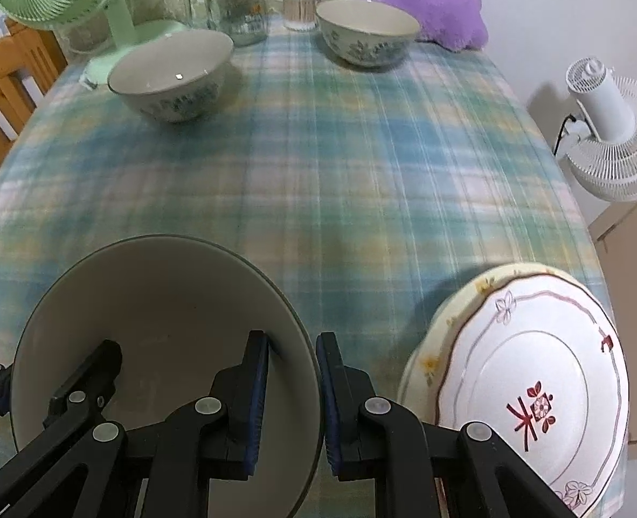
Q: Depth reading at the cotton-swab tub at 302,5 (inches)?
A: About 14.4 inches
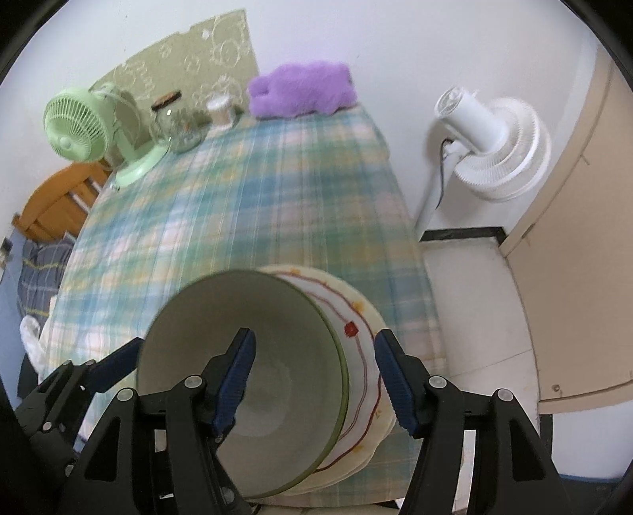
Q: Depth reading at the white floor fan at 499,150 (inches)?
A: About 15.1 inches
